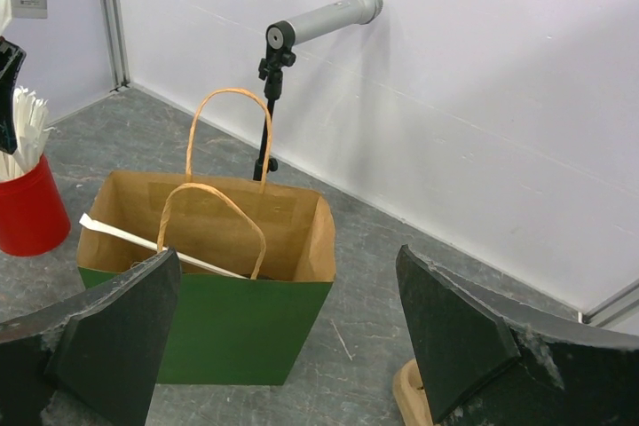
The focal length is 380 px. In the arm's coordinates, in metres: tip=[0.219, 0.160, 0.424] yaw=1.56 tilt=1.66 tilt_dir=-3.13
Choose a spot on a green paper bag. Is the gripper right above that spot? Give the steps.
Green paper bag: at (245, 319)
Where the gripper would land: below the image
Error right in the image ≈ -0.007 m
Error up in the image ≈ 0.095 m
Image right, in the arm's axes = (cos(yaw), sin(yaw)) = (cos(1.56), sin(1.56)) = (0.011, 1.000)
Image up, in the arm's axes = (-sin(yaw), cos(yaw)) = (-1.000, 0.011)
Move = error right × image right + error up × image up = -0.007 × (0.011, 1.000) + 0.095 × (-1.000, 0.011) = (-0.095, -0.006) m
New position = tip + move = (0.219, 0.160) + (-0.095, -0.006) = (0.124, 0.154) m
Distance to move = √((-0.095)² + (-0.006)²) = 0.095 m
Lined up (within 0.02 m)? 0.095 ≥ 0.02, so no
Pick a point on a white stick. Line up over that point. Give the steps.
White stick: at (93, 225)
Where the gripper would land: below the image
Error right in the image ≈ -0.144 m
Error up in the image ≈ 0.126 m
Image right, in the arm's axes = (cos(yaw), sin(yaw)) = (cos(1.56), sin(1.56)) = (0.011, 1.000)
Image up, in the arm's axes = (-sin(yaw), cos(yaw)) = (-1.000, 0.011)
Move = error right × image right + error up × image up = -0.144 × (0.011, 1.000) + 0.126 × (-1.000, 0.011) = (-0.128, -0.143) m
New position = tip + move = (0.219, 0.160) + (-0.128, -0.143) = (0.091, 0.017) m
Distance to move = √((-0.128)² + (-0.143)²) = 0.192 m
Lined up to begin with (within 0.02 m)? 0.192 ≥ 0.02, so no
